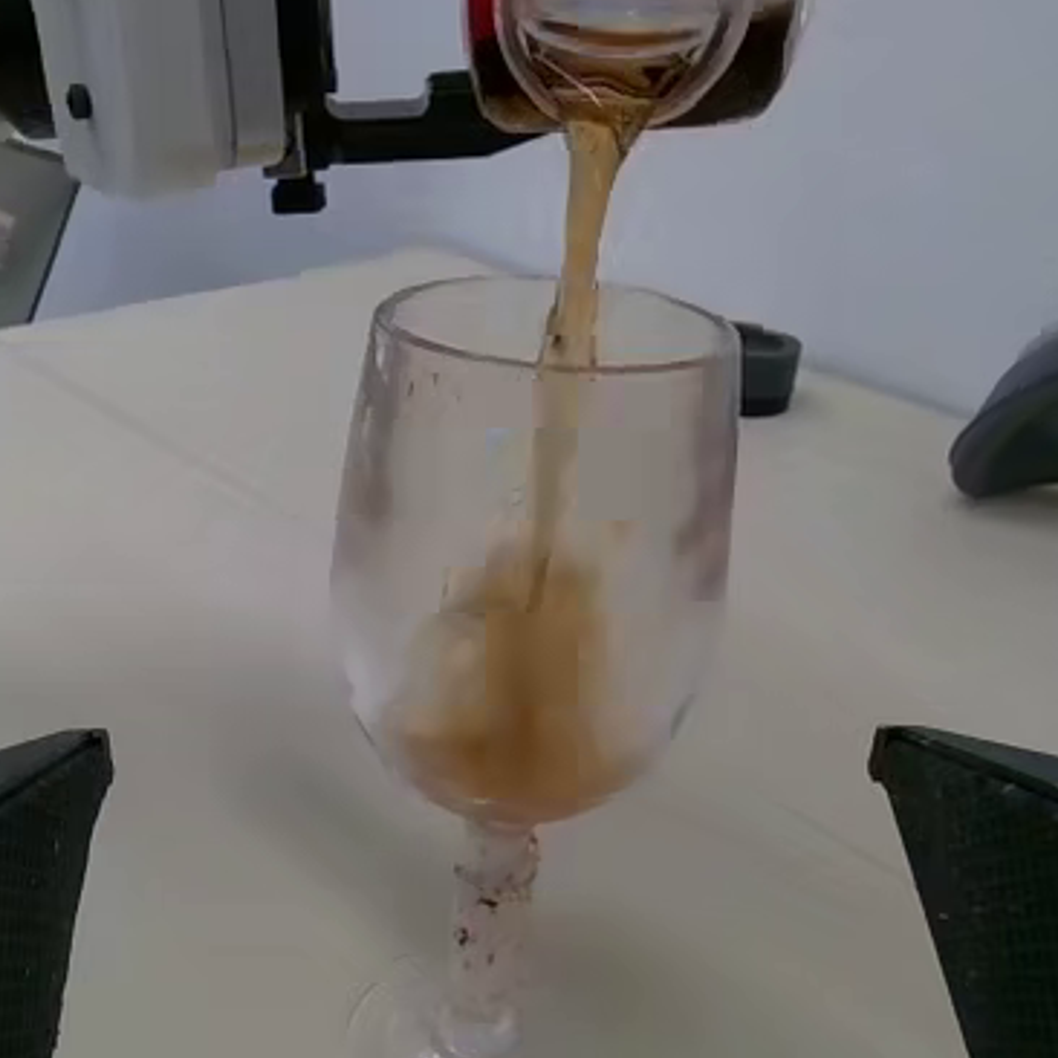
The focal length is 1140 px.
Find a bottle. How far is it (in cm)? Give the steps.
Position in the image: (570, 39)
Edges: (469, 49), (793, 49)
Size in the image = 793 - 469 = 324 px
Real size ≈ 4.9 cm
Distance from the camera = focal length × real size / size in the image = 1140 × 4.9 / 324 = 17.2 cm
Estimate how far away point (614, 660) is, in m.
0.181
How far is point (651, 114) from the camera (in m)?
0.165
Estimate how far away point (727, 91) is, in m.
0.176
